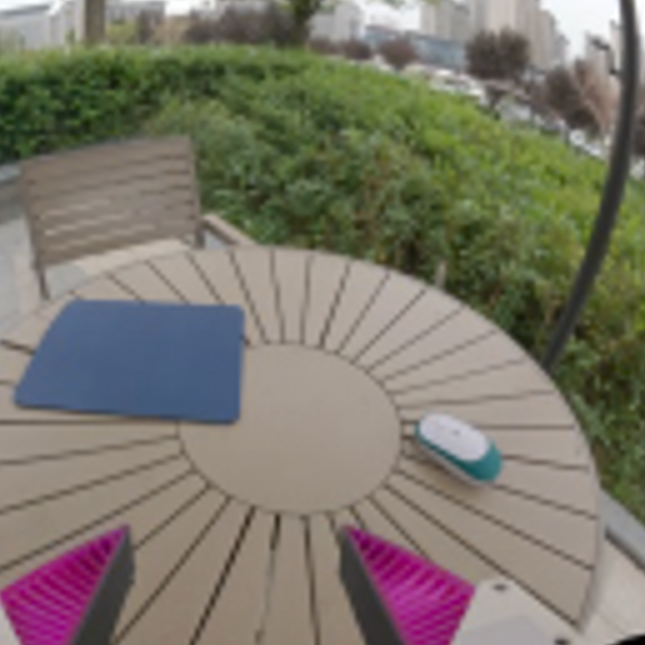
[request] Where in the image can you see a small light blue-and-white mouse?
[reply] (x=457, y=447)
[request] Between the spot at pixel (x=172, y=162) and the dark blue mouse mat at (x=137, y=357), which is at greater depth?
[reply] the spot at pixel (x=172, y=162)
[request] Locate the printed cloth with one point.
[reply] printed cloth not visible
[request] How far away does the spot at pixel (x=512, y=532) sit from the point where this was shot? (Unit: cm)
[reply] 37.4cm
